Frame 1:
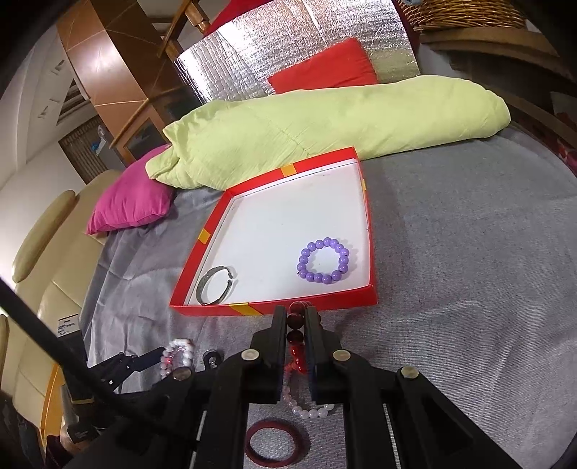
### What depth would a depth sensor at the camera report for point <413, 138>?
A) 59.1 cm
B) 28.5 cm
B

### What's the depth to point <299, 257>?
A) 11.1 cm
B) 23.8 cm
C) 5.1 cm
B

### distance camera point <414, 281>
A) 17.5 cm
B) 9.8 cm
A

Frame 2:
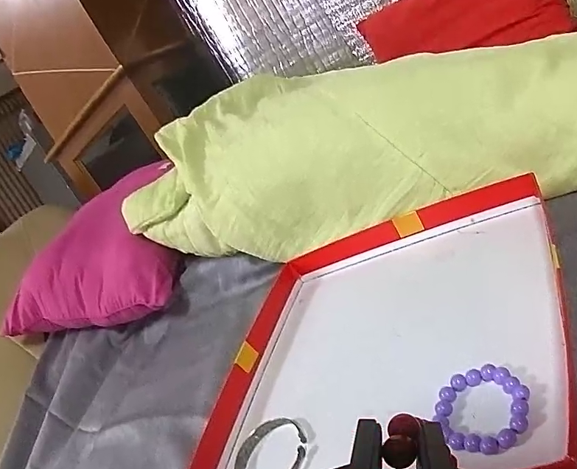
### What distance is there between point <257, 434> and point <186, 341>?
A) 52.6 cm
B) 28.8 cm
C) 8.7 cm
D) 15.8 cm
B

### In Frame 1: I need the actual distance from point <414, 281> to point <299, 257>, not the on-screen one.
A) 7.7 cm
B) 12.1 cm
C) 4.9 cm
B

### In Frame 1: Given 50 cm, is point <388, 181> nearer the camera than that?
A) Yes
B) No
A

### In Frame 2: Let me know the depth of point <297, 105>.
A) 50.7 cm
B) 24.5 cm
A

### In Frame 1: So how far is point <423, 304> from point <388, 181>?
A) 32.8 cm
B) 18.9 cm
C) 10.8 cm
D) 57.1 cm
B

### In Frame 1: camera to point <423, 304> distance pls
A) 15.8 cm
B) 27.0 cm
A

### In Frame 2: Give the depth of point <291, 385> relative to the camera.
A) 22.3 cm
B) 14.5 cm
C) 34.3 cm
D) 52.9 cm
C

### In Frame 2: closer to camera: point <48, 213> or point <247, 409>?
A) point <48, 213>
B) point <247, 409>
B

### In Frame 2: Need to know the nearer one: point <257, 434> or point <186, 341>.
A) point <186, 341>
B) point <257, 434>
B

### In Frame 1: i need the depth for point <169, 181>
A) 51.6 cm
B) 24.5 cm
A

